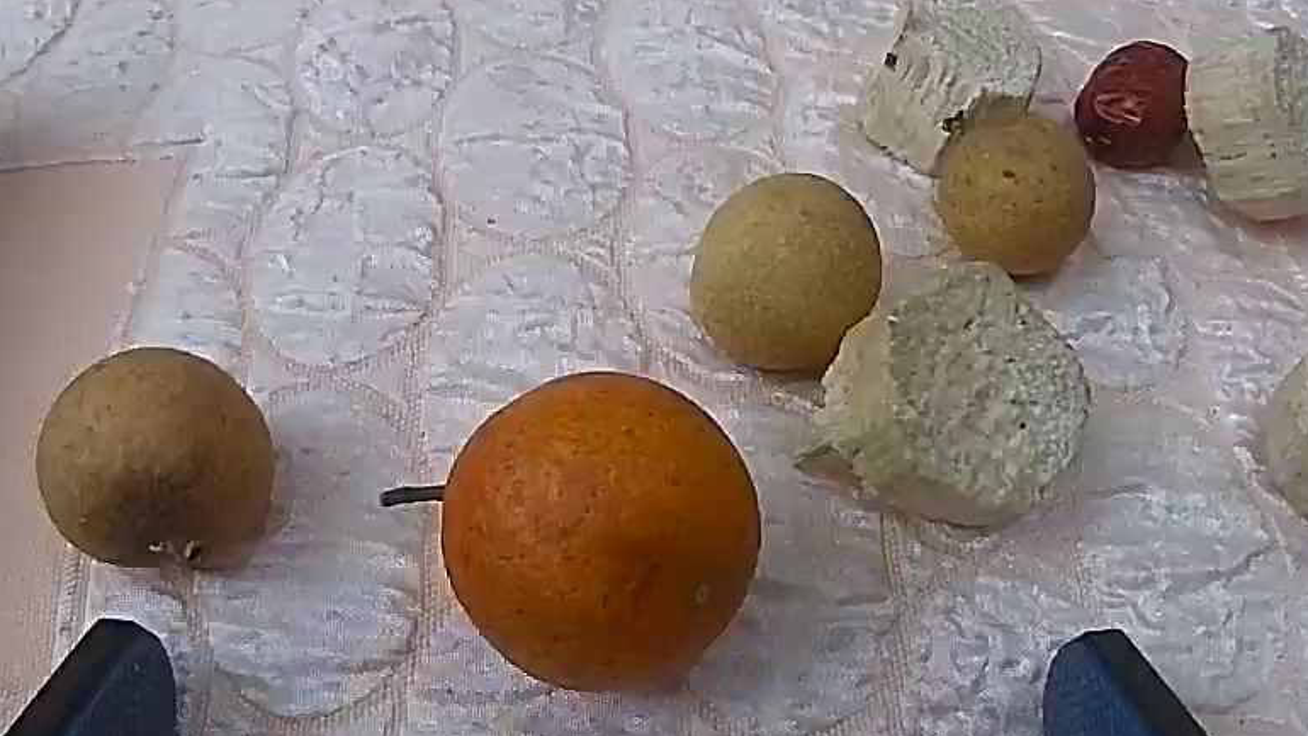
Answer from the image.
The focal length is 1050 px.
Q1. Trading the positions of the brown pear and the large orange @ (602, 529), which of them, the brown pear or the large orange @ (602, 529), moves to the right?
A1. the brown pear

Q2. In an unaltered print of this photo, which half, left or right, should you tell a friend to check for the brown pear?
A2. left

